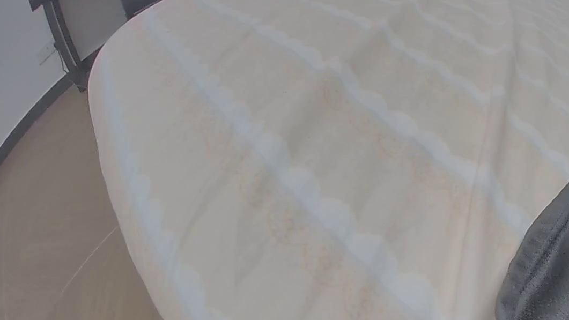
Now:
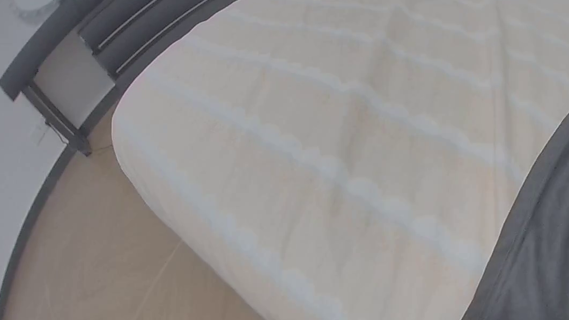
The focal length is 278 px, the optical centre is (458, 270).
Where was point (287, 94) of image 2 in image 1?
[258, 60]
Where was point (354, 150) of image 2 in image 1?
[306, 134]
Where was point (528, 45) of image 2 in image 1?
[540, 71]
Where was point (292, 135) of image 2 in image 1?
[244, 103]
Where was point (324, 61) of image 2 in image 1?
[312, 36]
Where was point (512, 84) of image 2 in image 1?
[514, 104]
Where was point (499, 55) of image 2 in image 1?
[506, 71]
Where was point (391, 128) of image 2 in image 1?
[359, 118]
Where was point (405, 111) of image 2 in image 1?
[382, 103]
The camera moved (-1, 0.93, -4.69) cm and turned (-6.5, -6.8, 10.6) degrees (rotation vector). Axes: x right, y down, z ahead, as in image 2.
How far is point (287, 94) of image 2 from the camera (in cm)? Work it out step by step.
In image 1: (258, 60)
Lens distortion: too large to triangulate
Depth by eye ≈ 20.2 cm
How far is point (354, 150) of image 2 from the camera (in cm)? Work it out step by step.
In image 1: (306, 134)
Lens distortion: too large to triangulate
Depth by eye ≈ 18.7 cm
